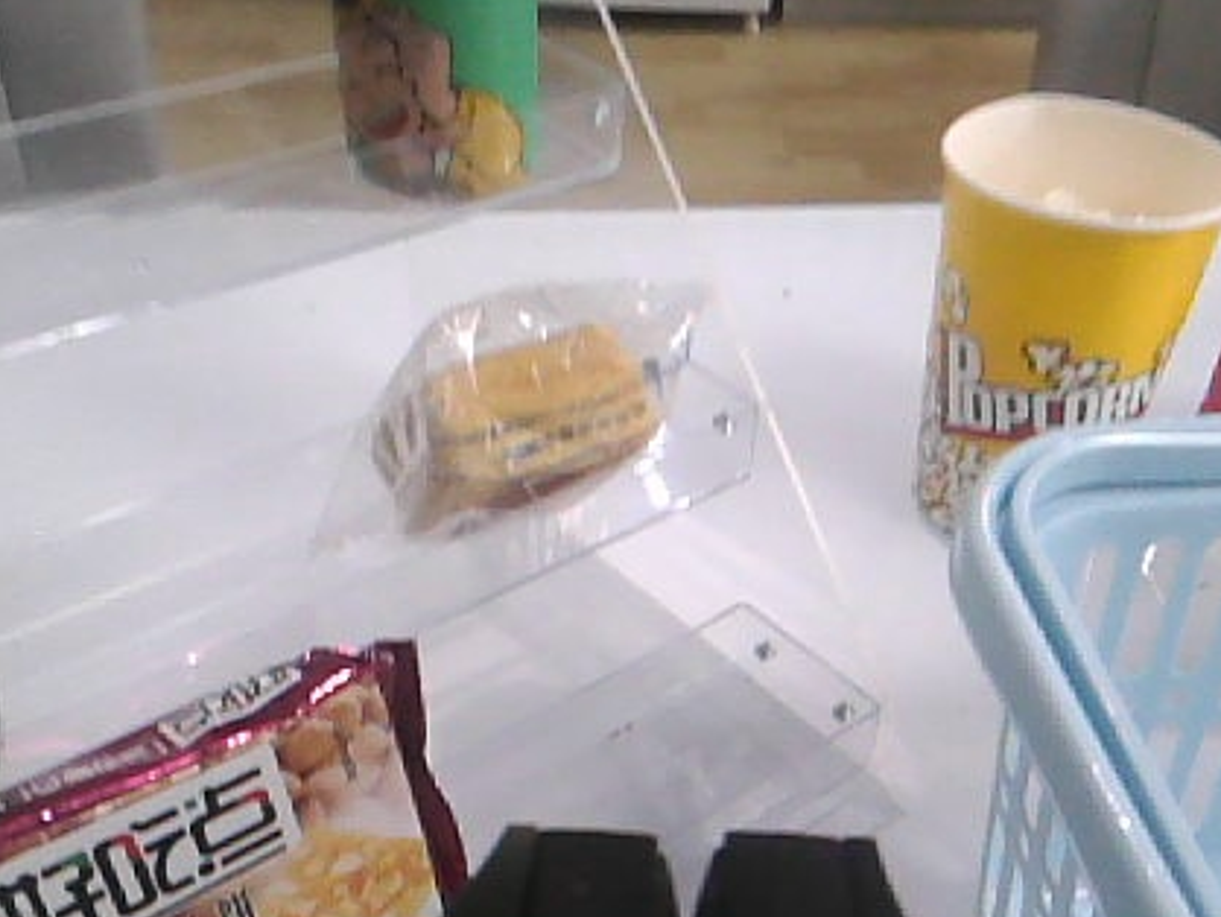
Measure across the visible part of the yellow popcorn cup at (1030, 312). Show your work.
Actual size ≈ 9.7 cm
Edges: (935, 305), (1180, 324)
Size in the image = sqrt((1180 - 935)^2 + (324 - 305)^2) = 246 px
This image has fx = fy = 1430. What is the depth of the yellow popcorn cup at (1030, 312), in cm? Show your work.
Depth = focal length * actual size / size in the image = 1430 * 9.7 / 246 = 56.4 cm
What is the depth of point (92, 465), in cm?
67.6
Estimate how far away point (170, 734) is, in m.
0.383
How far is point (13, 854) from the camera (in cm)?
34.8
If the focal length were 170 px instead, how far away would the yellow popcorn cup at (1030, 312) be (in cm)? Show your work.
Depth = focal length * actual size / size in the image = 170 * 9.7 / 246 = 6.7 cm
